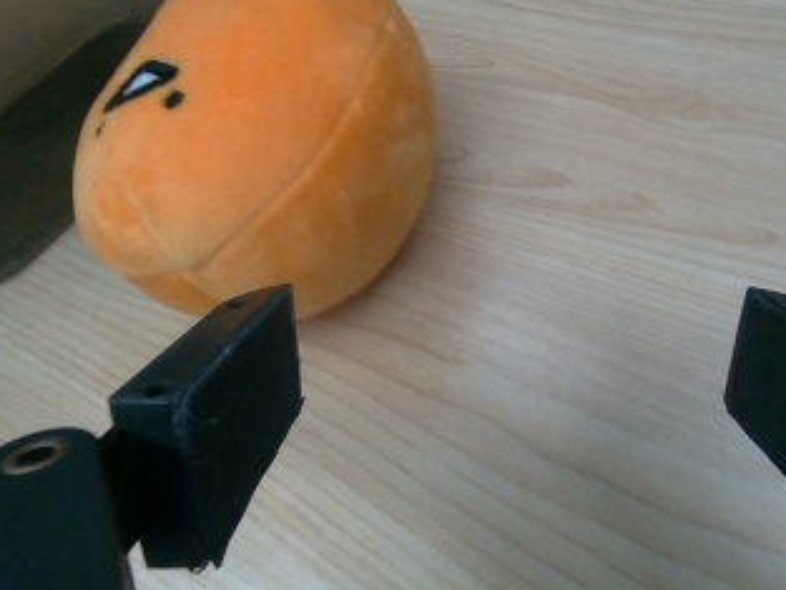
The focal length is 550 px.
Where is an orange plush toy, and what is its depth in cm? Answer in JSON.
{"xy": [254, 161], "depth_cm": 14.8}
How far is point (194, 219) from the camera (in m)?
0.147
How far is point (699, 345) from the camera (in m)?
0.191
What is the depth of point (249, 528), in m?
0.183
